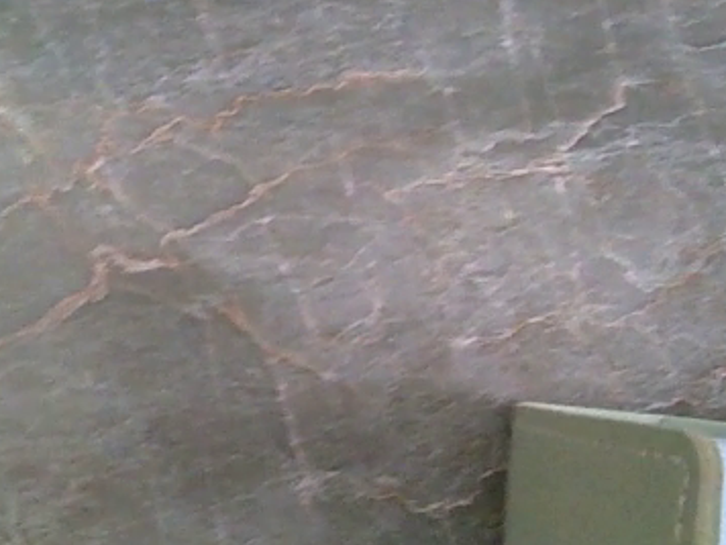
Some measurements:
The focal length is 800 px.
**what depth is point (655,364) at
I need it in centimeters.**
16.3 centimeters

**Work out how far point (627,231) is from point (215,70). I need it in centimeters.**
8.6 centimeters

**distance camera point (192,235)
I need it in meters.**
0.143 meters

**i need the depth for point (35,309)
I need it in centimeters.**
13.5 centimeters

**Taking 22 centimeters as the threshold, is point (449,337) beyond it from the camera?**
No

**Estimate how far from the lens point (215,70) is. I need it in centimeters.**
14.5 centimeters

